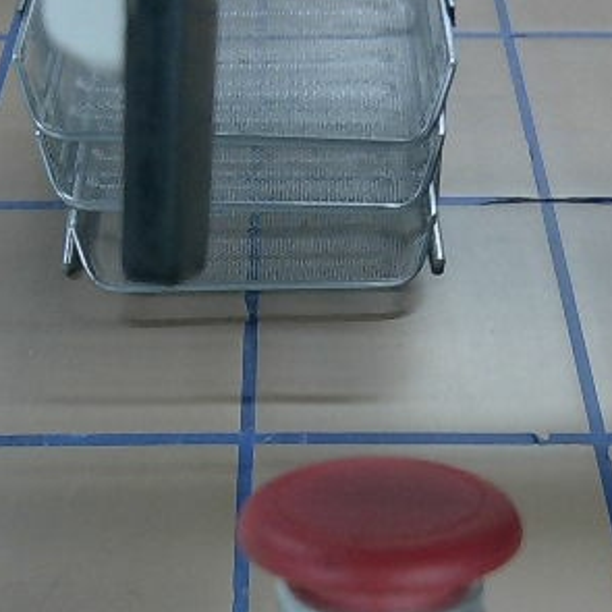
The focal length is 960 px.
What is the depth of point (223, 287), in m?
0.718
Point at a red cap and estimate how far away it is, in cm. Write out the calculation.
Pixel: (380, 538)
Edge pixels: (239, 539), (519, 539)
Apparent size = 519 - 239 = 280 px
Physical size ≈ 3.7 cm
Depth = focal length · physical size / apparent size = 960 · 3.7 / 280 = 12.7 cm
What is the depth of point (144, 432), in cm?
65.3
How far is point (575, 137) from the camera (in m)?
0.836
